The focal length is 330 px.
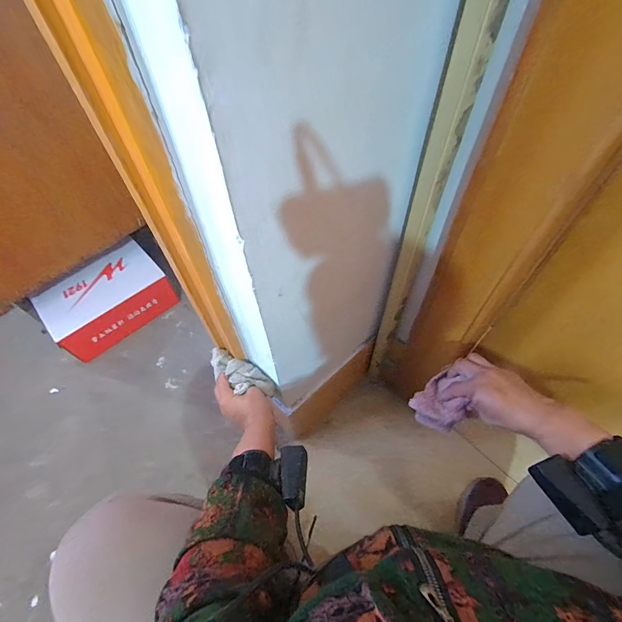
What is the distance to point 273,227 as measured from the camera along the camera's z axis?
0.968ft

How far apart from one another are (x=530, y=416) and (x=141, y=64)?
0.494 metres

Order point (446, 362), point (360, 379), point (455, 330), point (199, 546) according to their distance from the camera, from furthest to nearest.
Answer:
point (360, 379)
point (446, 362)
point (455, 330)
point (199, 546)

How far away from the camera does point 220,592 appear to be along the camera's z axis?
0.871 feet

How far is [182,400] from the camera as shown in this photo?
2.898 ft

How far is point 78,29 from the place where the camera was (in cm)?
20.6

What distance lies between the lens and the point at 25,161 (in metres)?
0.697

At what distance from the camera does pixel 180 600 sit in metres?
0.265

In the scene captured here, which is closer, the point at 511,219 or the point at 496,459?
the point at 511,219

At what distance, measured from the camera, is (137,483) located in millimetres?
782

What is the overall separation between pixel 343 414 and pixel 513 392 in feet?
1.599

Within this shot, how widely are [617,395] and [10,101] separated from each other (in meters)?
1.247

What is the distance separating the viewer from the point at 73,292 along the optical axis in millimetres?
940

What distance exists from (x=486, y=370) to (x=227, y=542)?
0.372 metres

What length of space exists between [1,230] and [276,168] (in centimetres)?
82.5

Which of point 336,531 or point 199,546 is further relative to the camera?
point 336,531

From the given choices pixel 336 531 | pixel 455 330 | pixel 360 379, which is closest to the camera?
pixel 455 330

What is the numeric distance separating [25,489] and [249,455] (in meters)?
0.744

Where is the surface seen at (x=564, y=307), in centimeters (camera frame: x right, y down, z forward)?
(47.6, -0.6, 62.9)

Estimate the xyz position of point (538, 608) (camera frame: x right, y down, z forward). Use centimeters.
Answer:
(14.3, 18.6, 20.9)

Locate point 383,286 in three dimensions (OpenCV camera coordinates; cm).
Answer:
(12.6, -4.3, 58.5)

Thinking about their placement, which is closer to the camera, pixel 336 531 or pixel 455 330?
pixel 455 330

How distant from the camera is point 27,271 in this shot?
0.849 m
